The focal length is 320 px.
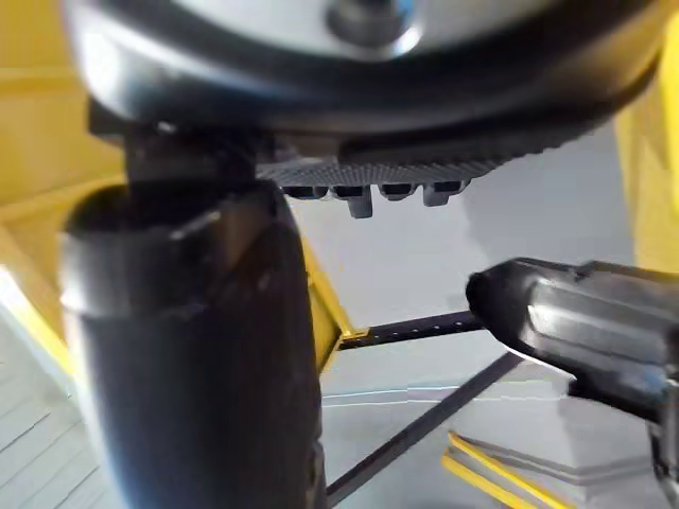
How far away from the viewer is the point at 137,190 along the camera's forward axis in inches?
2.00

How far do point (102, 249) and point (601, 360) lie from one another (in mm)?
259

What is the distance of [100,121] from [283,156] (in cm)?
3.3

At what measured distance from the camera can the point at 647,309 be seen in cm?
18.8

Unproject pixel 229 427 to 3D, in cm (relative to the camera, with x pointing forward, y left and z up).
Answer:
(5.1, 1.9, -2.6)

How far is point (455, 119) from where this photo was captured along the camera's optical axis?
57 mm

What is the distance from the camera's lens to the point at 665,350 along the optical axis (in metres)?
0.174

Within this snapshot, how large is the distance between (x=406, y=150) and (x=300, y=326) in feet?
0.134

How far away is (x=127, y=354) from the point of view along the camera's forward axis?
0.045m

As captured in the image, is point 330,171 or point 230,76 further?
point 330,171

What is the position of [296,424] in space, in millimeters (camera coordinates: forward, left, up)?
(64, 10, -33)

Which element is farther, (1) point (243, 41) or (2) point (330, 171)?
(2) point (330, 171)

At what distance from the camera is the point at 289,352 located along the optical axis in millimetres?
62

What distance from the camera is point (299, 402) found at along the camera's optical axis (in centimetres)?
6.5

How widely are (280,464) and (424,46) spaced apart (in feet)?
0.252

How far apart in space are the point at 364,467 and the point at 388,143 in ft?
1.914

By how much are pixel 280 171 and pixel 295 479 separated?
6.6cm

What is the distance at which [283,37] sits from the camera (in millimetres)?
48

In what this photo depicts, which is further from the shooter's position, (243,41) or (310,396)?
(310,396)

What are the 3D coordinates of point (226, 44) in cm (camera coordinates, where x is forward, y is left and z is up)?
(4.8, 1.8, 3.3)

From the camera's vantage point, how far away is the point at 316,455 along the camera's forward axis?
7.6cm
